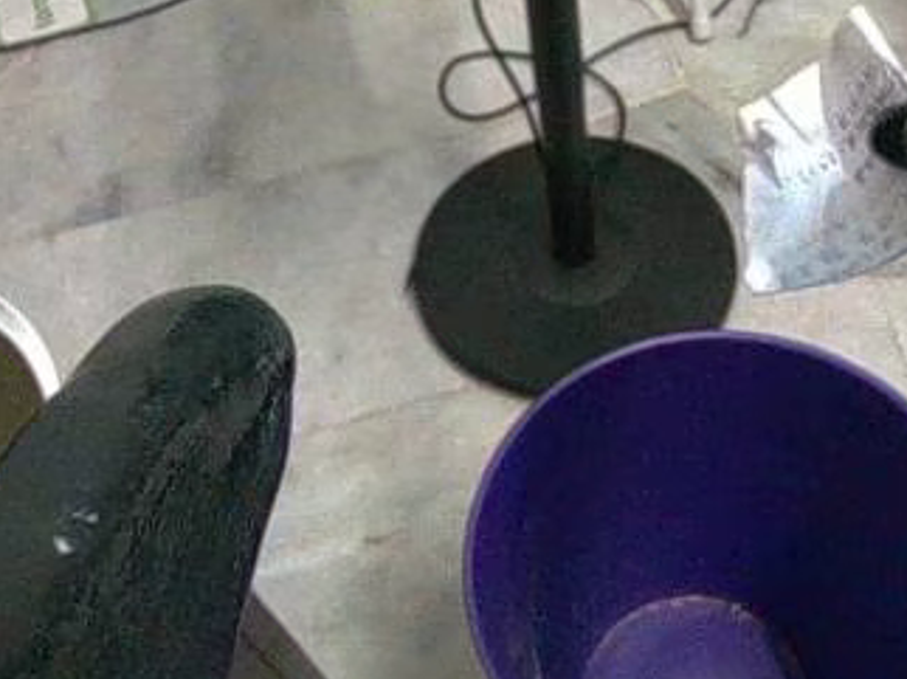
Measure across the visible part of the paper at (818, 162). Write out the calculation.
Physical size ~ 7.0 cm
Endpoints: (768, 96), (890, 258)
Size in pixels = sqrt((890 - 768)**2 + (258 - 96)**2) = 203 px
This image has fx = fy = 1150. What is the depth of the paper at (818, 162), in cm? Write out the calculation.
Distance = focal length * physical size / size in pixels = 1150 * 7.0 / 203 = 39.7 cm
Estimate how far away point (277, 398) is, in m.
0.099
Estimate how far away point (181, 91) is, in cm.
116.2
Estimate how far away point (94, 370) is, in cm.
8.1
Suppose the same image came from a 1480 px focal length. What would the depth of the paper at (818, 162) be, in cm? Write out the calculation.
Distance = focal length * physical size / size in pixels = 1480 * 7.0 / 203 = 51.0 cm
